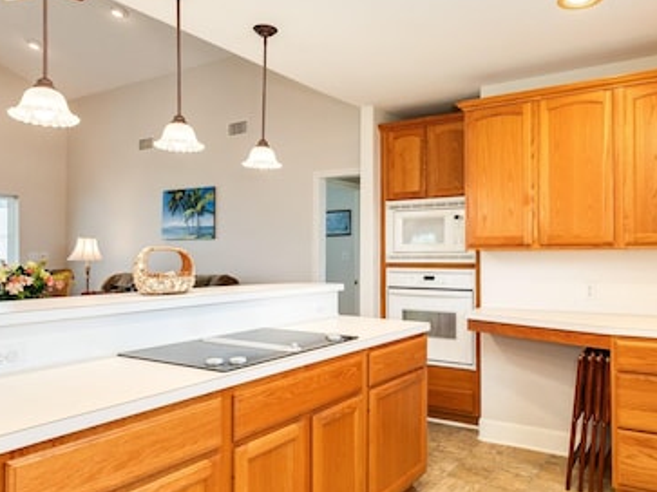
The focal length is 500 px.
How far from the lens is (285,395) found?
181 cm

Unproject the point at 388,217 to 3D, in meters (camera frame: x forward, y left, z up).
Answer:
(4.00, -0.51, 0.22)

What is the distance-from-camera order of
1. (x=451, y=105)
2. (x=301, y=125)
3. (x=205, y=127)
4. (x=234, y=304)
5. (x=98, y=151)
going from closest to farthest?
1. (x=234, y=304)
2. (x=451, y=105)
3. (x=301, y=125)
4. (x=205, y=127)
5. (x=98, y=151)

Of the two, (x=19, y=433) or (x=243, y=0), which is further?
(x=243, y=0)

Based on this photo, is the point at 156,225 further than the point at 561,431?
Yes

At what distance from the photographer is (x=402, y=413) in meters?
2.45

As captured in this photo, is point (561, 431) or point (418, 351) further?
point (561, 431)

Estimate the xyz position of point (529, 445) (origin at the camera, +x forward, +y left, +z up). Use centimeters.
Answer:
(321, -138, -137)

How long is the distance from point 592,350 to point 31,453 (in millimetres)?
2695

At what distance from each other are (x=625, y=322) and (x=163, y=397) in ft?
7.70

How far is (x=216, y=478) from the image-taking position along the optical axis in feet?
5.18

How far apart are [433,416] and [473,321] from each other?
3.83 feet

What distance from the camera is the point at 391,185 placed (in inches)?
158

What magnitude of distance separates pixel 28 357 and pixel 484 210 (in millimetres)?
2519

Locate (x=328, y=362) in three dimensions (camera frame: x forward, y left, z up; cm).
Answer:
(201, -1, -47)

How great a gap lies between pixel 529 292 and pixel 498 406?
0.84 meters

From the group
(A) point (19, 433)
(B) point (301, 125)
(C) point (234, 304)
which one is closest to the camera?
(A) point (19, 433)

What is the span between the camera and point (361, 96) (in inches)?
151

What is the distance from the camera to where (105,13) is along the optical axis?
18.5 feet

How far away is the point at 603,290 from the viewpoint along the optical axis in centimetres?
297

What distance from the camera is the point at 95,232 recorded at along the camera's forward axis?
298 inches

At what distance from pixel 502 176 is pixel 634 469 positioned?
5.97ft

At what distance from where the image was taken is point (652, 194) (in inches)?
100
